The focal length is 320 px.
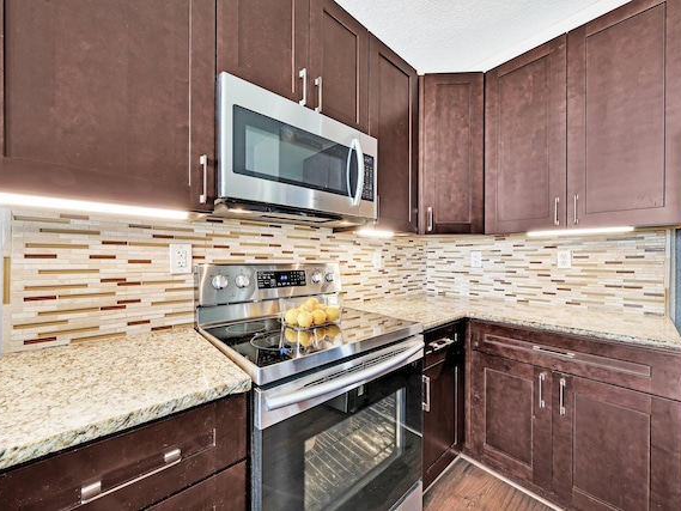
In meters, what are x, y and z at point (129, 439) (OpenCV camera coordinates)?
(-0.44, 0.38, 0.68)

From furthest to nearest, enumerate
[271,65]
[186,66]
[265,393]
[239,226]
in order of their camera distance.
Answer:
[239,226]
[271,65]
[186,66]
[265,393]

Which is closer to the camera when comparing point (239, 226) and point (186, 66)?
point (186, 66)

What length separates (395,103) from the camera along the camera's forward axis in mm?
1804

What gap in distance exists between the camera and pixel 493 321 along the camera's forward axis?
5.40ft

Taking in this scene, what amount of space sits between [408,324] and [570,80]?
1498 mm

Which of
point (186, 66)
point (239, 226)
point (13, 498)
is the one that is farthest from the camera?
point (239, 226)

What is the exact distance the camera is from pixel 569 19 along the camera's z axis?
5.88ft

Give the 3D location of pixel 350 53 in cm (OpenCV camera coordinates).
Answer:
(5, -96, 151)

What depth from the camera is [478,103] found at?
1.95 m

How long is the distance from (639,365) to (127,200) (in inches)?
75.8

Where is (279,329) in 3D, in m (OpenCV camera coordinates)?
(-0.25, 0.30, 1.30)

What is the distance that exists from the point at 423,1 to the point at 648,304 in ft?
6.39

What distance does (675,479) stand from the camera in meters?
1.17

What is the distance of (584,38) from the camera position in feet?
5.08

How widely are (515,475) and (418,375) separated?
86 cm

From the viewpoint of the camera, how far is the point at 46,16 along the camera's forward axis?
2.61 feet

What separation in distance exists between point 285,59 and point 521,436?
2043 mm

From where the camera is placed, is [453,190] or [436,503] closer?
[436,503]

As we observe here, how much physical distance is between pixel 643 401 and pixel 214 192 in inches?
71.5

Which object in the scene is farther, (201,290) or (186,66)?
(201,290)

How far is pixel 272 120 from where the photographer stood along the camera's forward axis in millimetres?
1153

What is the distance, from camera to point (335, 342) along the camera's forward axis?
1.09m
